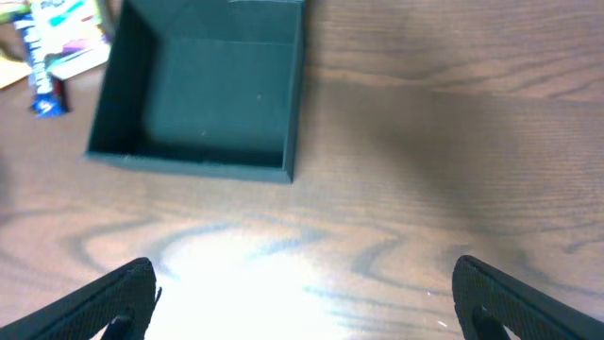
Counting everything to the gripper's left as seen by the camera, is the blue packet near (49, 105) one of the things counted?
yes
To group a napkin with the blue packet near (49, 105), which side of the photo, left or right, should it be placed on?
left
